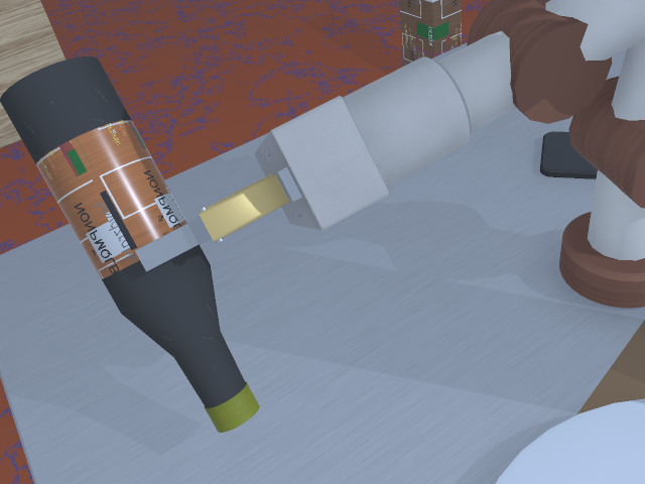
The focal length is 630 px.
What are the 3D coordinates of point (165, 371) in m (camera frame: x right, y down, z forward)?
(-0.122, 0.101, 0.494)

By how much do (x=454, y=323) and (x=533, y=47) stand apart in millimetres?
211

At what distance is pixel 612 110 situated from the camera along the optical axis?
1.362 ft

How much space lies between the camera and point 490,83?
389 mm

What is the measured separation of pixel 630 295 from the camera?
1.512ft

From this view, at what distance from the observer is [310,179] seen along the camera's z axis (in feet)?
1.073

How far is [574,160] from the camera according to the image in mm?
612

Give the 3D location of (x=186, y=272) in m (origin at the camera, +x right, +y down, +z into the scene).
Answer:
(-0.078, 0.018, 0.364)

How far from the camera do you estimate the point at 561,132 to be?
0.653 meters

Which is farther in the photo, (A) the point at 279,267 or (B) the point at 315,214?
(A) the point at 279,267

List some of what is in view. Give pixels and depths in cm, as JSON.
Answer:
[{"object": "bottle", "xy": [125, 221], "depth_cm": 35.2}]

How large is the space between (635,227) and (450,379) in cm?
16.7

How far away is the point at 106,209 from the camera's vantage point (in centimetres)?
35.0

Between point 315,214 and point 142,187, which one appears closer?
point 315,214

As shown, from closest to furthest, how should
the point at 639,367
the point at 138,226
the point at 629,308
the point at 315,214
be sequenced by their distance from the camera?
the point at 315,214, the point at 138,226, the point at 639,367, the point at 629,308

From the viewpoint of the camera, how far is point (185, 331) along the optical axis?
370mm

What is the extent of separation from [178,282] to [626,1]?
300 millimetres

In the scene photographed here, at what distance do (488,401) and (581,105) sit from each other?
0.672ft
